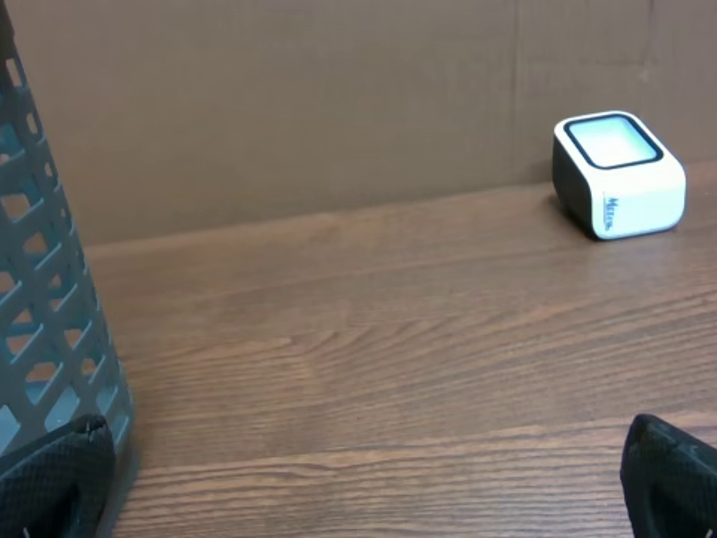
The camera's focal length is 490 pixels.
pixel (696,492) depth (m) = 0.069
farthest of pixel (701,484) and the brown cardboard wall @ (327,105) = brown cardboard wall @ (327,105)
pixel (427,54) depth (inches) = 21.2
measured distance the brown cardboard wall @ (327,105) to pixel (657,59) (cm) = 37.4
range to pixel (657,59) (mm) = 536
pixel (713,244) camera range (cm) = 42.9
